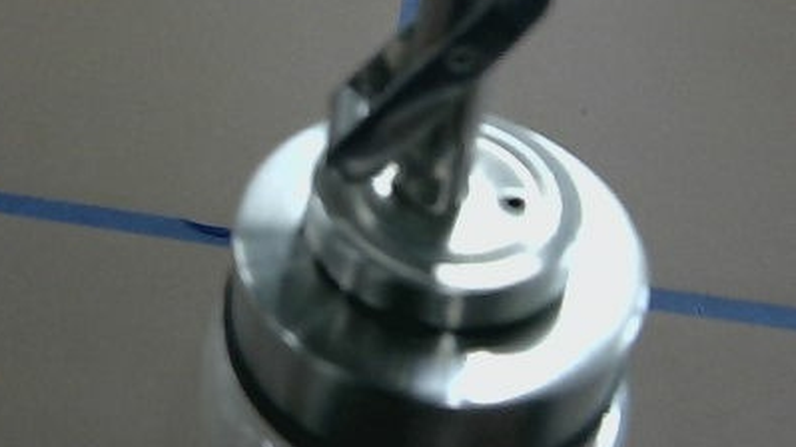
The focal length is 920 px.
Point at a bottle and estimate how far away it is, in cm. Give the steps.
Pixel: (423, 336)
Edges: (239, 214), (646, 285)
Span in pixels = sqrt((646 - 239)**2 + (285 - 214)**2) = 413 px
Actual span ~ 5.2 cm
Distance from the camera = focal length * actual span / span in pixels = 920 * 5.2 / 413 = 11.6 cm
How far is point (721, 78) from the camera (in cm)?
42.5
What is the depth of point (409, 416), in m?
0.108
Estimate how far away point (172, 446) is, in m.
0.269
